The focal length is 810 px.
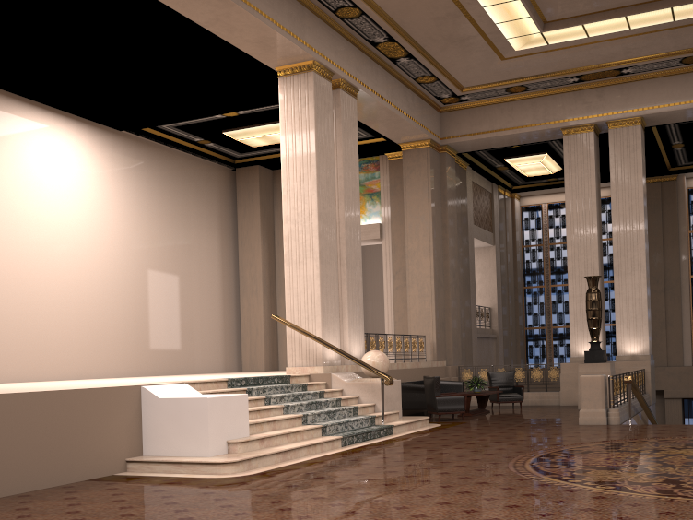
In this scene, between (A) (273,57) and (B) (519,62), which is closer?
(A) (273,57)

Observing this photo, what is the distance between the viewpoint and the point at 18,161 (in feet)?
51.7

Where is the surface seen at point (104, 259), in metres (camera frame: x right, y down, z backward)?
(-5.10, 0.01, -17.49)

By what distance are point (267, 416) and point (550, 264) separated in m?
17.1

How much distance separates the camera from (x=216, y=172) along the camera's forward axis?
2150 centimetres

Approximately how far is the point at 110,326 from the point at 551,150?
39.3 ft

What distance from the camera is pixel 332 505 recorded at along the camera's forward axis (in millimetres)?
6407

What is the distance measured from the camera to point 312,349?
14.0 metres

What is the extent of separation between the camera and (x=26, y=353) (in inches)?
604

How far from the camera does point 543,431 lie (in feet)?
39.2

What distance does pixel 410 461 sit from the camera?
9.04 metres

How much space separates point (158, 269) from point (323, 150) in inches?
249

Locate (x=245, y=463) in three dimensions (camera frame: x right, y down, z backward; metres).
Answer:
(-1.10, 2.21, -8.73)

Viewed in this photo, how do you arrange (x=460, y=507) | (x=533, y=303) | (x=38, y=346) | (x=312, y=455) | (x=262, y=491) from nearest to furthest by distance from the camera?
(x=460, y=507) < (x=262, y=491) < (x=312, y=455) < (x=38, y=346) < (x=533, y=303)

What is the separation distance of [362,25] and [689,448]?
953cm

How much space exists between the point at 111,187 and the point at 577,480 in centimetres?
1335

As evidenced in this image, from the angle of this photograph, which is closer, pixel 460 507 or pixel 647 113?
pixel 460 507

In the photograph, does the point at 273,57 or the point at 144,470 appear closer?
the point at 144,470

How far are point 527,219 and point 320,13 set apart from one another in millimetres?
13827

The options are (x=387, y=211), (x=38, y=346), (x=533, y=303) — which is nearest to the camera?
(x=38, y=346)

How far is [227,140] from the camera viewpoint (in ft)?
65.6

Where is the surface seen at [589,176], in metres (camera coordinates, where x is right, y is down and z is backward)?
(5.52, -1.88, -18.54)

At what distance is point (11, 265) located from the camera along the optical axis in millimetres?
15290
